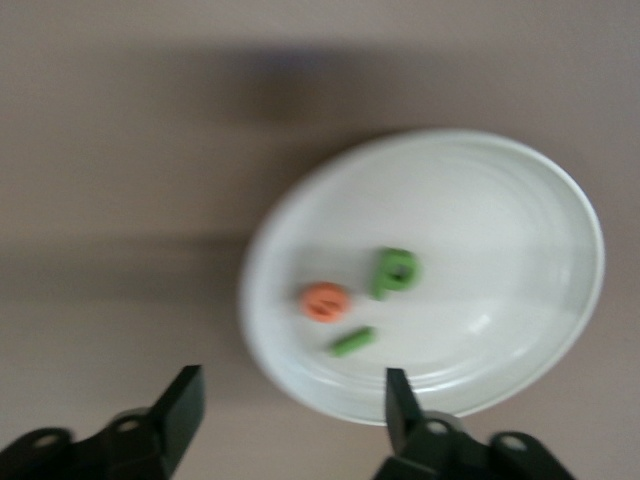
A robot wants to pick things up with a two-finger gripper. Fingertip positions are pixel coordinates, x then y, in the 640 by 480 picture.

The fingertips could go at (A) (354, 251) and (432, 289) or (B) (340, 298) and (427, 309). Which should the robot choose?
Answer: A

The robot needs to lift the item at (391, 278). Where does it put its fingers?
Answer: [[358, 265], [426, 285]]

